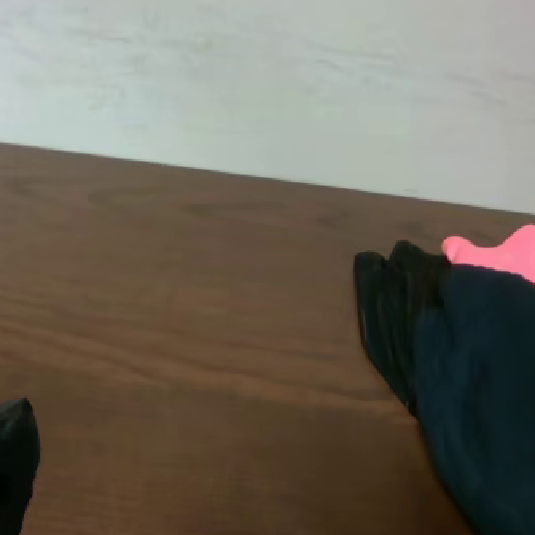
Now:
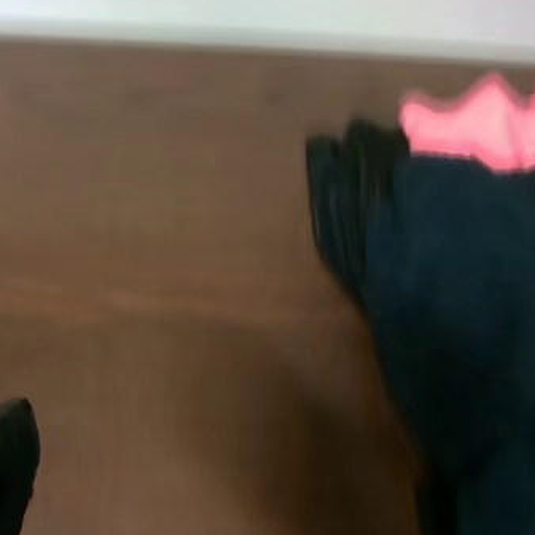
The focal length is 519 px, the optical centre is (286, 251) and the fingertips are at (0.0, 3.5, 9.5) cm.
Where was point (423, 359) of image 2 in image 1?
[476, 445]
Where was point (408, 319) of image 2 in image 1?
[458, 407]
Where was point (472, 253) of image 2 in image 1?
[521, 354]
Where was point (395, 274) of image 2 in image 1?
[444, 368]
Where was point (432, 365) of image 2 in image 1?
[486, 451]
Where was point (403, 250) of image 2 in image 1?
[451, 348]
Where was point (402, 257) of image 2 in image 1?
[450, 353]
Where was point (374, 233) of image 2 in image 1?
[422, 332]
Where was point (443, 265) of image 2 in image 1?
[493, 361]
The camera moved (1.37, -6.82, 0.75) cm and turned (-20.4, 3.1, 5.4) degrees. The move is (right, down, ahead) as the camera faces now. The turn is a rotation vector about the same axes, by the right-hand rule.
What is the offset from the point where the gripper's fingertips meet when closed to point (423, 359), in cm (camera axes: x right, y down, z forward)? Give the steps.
Same point in image 1: (476, 445)
Lens distortion: small
Corrected for the turn = (476, 445) rotated by (20.4, -3.1, -5.4) degrees = (442, 235)
Parallax in y = 235 - 359 = -124 px
Pixels from centre = 235 - 251 = -16 px
Depth = (focal length * move down - pixels from centre * move ahead) / parallax = (519 * (-6.82) - (-16) * 0.75) / (-124) = (-3539.58 - (-12)) / (-124) = -3527.58 / (-124) = 28.4 cm
Right of the camera = (x - centre x) * depth / focal length = (423 - 286) * 28.4 / 519 = 7.5 cm
Down from the camera = (y - centre y) * depth / focal length = (359 - 251) * 28.4 / 519 = 5.9 cm
From the fingertips = (right, down, depth) - fingertips = (7.5, 5.9, 28.4) - (0.0, 3.5, 9.5) = (7.5, 2.4, 18.9) cm
Between the fingers? no
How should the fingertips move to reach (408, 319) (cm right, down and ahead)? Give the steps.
Same point in image 1: (458, 407)
Lens distortion: small
Corrected for the turn = (458, 407) rotated by (20.4, -3.1, -5.4) degrees = (426, 202)
Parallax in y = 202 - 319 = -117 px
Pixels from centre = 202 - 251 = -49 px
Depth = (focal length * move down - pixels from centre * move ahead) / parallax = (519 * (-6.82) - (-49) * 0.75) / (-117) = (-3539.58 - (-36.75)) / (-117) = -3502.83 / (-117) = 29.9 cm
Right of the camera = (x - centre x) * depth / focal length = (408 - 286) * 29.9 / 519 = 7.0 cm
Down from the camera = (y - centre y) * depth / focal length = (319 - 251) * 29.9 / 519 = 3.9 cm
From the fingertips = (right, down, depth) - fingertips = (7.0, 3.9, 29.9) - (0.0, 3.5, 9.5) = (7.0, 0.4, 20.4) cm
Between the fingers? no
